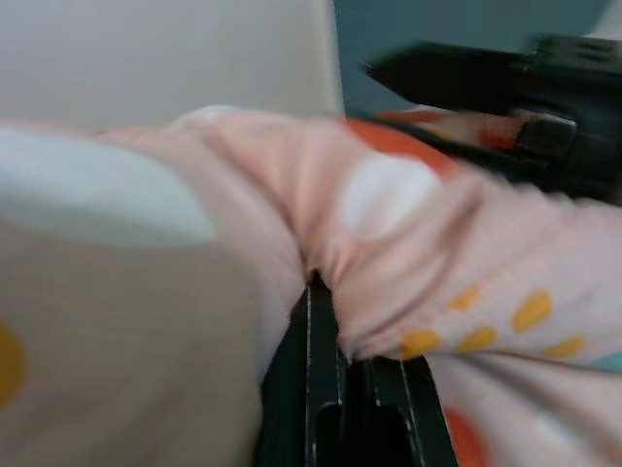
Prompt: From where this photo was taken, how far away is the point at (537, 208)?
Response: 8 centimeters

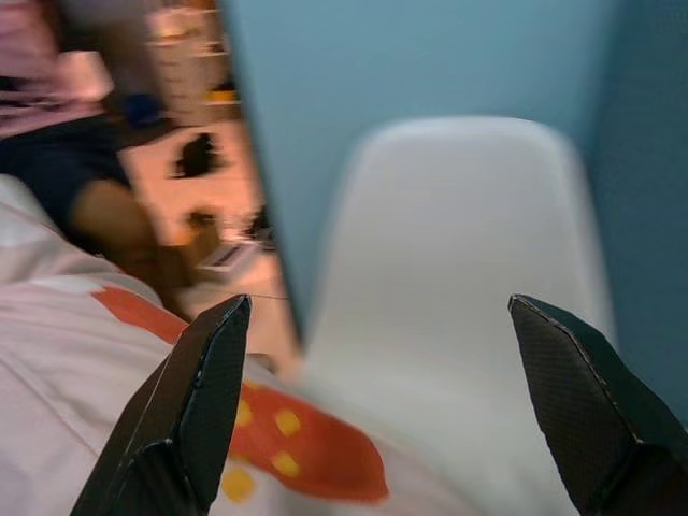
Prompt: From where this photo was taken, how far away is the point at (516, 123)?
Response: 45 centimeters

